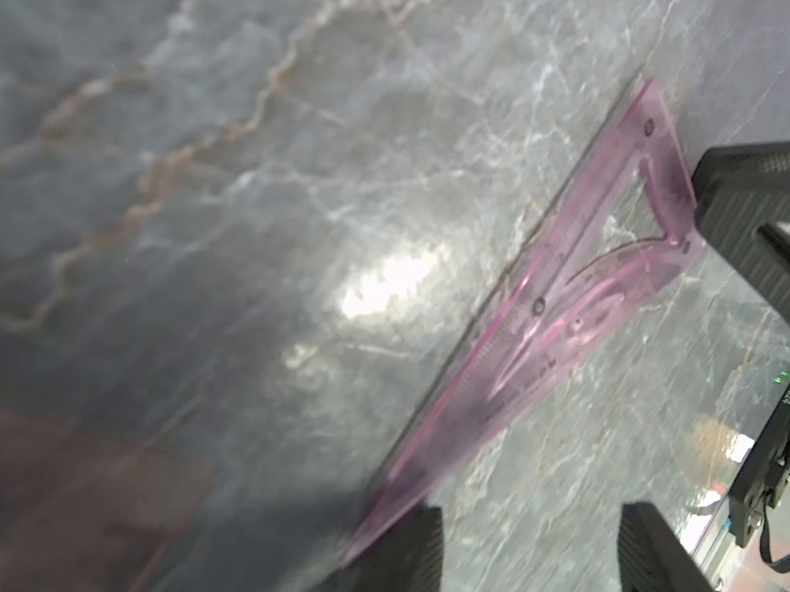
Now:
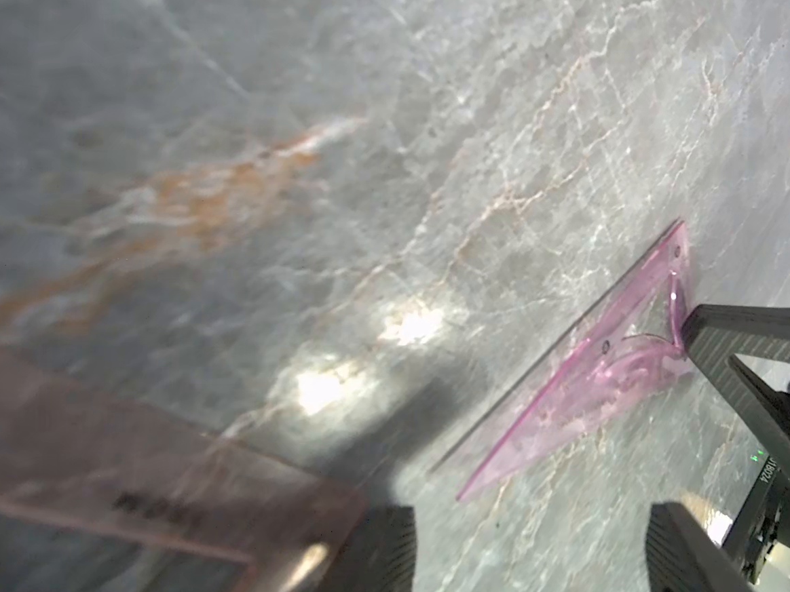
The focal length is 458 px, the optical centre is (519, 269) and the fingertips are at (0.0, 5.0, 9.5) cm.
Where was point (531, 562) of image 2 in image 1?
[485, 514]
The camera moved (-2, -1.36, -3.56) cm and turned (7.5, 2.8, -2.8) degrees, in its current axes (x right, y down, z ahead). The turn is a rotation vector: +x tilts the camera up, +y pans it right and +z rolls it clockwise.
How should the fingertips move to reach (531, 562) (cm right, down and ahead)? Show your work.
Same point in image 1: (485, 514)
Lens distortion: small
With the camera's turn undone = (485, 514) rotated by (-7.5, -2.8, 2.8) degrees = (444, 596)
Disparity in x = 444 - 531 = -87 px
Pixels from centre = 444 - 519 = -75 px
Depth = (focal length · move right - pixels from centre · move ahead) / disparity = (458 · (-2) - (-75) · (-3.56)) / (-87) = (-916 - 267) / (-87) = -1183 / (-87) = 13.6 cm
Right of the camera ≈ 0.3 cm
Down from the camera ≈ 8.2 cm
Offset = (right, down, depth) - fingertips = (0.3, 8.2, 13.6) - (0.0, 5.0, 9.5) = (0.3, 3.2, 4.1) cm
Would closing now pinch that exact spot? no
